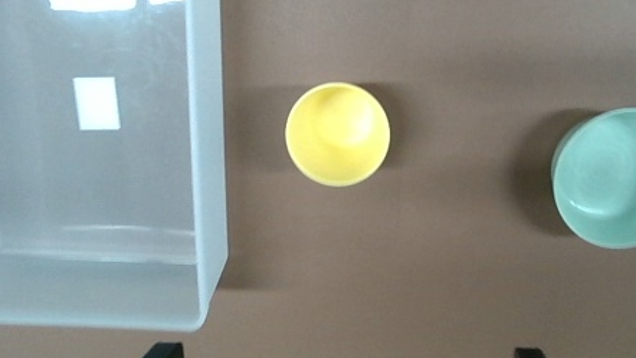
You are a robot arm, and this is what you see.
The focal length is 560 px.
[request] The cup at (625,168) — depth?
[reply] ~506 mm
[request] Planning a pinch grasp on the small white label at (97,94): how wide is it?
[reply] ~36 mm
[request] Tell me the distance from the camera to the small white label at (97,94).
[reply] ~486 mm
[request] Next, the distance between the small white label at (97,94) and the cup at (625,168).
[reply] ~476 mm
